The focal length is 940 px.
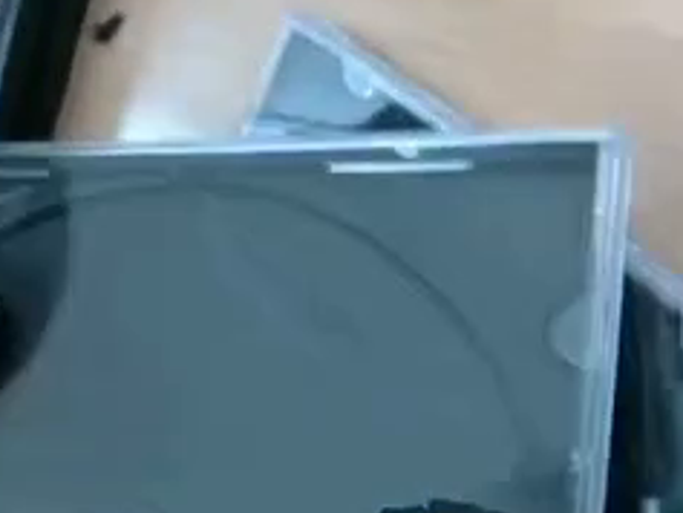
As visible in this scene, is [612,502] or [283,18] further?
[283,18]

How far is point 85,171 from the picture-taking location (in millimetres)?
146

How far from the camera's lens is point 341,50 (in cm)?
17.5

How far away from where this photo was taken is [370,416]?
4.67 inches

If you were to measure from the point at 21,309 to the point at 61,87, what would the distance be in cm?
14.1

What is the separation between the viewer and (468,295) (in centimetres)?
11.9

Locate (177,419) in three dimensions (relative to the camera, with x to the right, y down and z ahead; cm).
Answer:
(-2.3, 2.3, 12.9)

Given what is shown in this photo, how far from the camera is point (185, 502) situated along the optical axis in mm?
125

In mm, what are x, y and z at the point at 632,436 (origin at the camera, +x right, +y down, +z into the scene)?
(36, 23, 115)

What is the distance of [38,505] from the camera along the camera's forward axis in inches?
5.15

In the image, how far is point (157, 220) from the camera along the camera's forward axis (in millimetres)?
139

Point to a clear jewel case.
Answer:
(243, 384)

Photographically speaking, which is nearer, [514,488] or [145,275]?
[514,488]

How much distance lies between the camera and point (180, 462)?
0.127 metres

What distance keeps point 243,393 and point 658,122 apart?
65 mm

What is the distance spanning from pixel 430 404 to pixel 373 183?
0.032 m

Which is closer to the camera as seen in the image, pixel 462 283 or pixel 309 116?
pixel 462 283

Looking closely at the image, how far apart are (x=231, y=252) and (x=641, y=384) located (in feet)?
0.191
